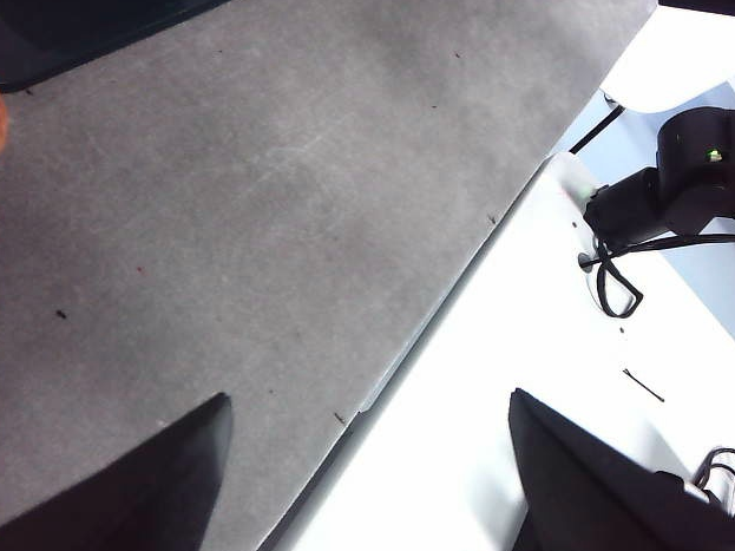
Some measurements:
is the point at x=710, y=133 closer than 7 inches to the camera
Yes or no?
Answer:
No
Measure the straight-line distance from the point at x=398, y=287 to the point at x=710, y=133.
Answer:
About 11 inches
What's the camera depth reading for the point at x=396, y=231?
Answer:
About 15 inches
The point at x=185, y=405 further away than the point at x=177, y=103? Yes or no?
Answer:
No
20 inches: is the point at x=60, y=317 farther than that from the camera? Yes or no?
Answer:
No
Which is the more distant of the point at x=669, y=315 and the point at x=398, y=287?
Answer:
The point at x=669, y=315
